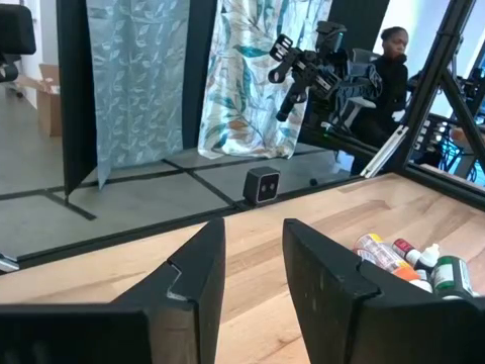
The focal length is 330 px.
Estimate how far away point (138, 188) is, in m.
1.998
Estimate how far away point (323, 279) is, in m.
0.077
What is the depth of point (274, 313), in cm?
30.7
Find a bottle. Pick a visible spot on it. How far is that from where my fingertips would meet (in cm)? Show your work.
Where the fingertips would meet: pixel (261, 237), depth ≈ 10.9 cm
Bottle: pixel (371, 242), depth ≈ 39.3 cm
Ahead = object depth - fingertip depth = 39.3 - 10.9 = 28.4 cm
Right of the fingertips ≈ 15.8 cm
Down from the fingertips ≈ 5.4 cm
Total distance = √(ahead² + right² + down²) = √(28.4² + 15.8² + 5.4²) = 32.9 cm
